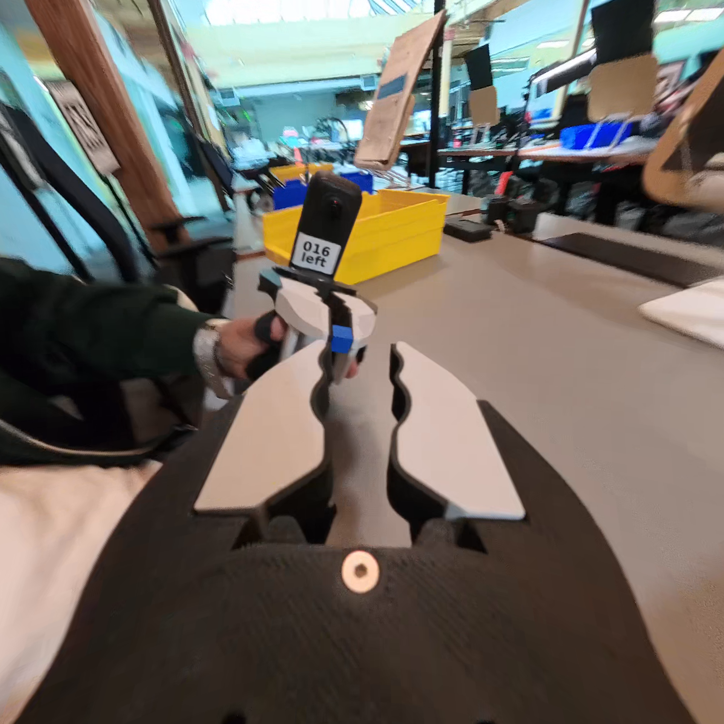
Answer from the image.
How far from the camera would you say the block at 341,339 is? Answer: 0.159 meters
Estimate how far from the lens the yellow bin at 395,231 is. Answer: 0.512 meters
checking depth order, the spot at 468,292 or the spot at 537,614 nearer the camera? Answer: the spot at 537,614
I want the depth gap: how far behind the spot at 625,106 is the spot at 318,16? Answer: 3.398 meters
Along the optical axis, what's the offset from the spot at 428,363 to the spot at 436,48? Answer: 1.159 meters
